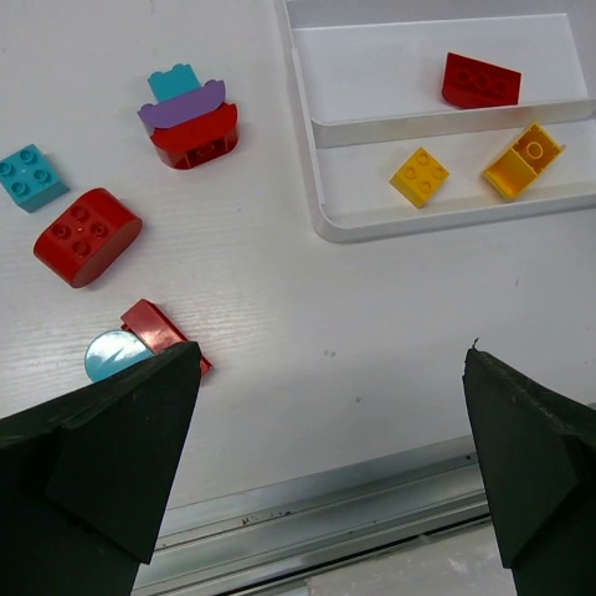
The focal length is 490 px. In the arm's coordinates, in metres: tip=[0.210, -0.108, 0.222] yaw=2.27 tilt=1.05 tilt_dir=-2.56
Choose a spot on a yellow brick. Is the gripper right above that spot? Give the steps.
Yellow brick: pixel (421, 174)
Spot straight below the gripper: (282, 370)
Error right in the image ≈ 0.098 m
Error up in the image ≈ 0.150 m
Image right, in the arm's axes = (cos(yaw), sin(yaw)) = (cos(2.27), sin(2.27)) = (-0.644, 0.765)
Image up, in the arm's axes = (-sin(yaw), cos(yaw)) = (-0.765, -0.644)
Move = error right · image right + error up · image up = 0.098 · (-0.644, 0.765) + 0.150 · (-0.765, -0.644) = (-0.178, -0.022) m
New position = tip + move = (0.210, -0.108) + (-0.178, -0.022) = (0.032, -0.130) m
Length of the move = √((-0.178)² + (-0.022)²) = 0.179 m
Lined up (within 0.02 m)? 0.179 ≥ 0.02, so no
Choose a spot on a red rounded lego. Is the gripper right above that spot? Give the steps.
Red rounded lego: pixel (91, 235)
Spot straight below the gripper: (282, 370)
Error right in the image ≈ -0.126 m
Error up in the image ≈ 0.081 m
Image right, in the arm's axes = (cos(yaw), sin(yaw)) = (cos(2.27), sin(2.27)) = (-0.644, 0.765)
Image up, in the arm's axes = (-sin(yaw), cos(yaw)) = (-0.765, -0.644)
Move = error right · image right + error up · image up = -0.126 · (-0.644, 0.765) + 0.081 · (-0.765, -0.644) = (0.019, -0.149) m
New position = tip + move = (0.210, -0.108) + (0.019, -0.149) = (0.229, -0.257) m
Length of the move = √(0.019² + (-0.149)²) = 0.150 m
Lined up (within 0.02 m)? 0.150 ≥ 0.02, so no
